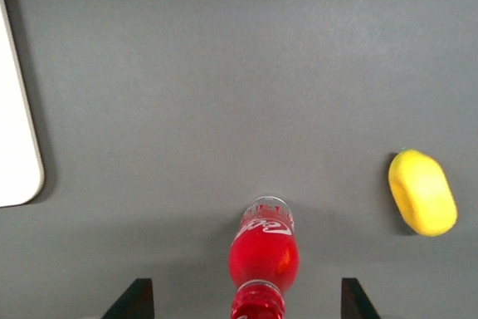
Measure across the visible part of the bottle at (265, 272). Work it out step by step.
Physical size ≈ 4.3 cm
Edge pixels: (230, 272), (296, 272)
Size in pixels = 296 - 230 = 66 px
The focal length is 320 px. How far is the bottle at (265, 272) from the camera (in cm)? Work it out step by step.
Distance = focal length * physical size / size in pixels = 320 * 4.3 / 66 = 20.8 cm
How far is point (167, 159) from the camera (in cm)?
33.4
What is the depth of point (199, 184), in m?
0.337
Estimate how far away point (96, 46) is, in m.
0.318
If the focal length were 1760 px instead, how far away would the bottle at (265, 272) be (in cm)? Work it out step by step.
Distance = focal length * physical size / size in pixels = 1760 * 4.3 / 66 = 114.7 cm
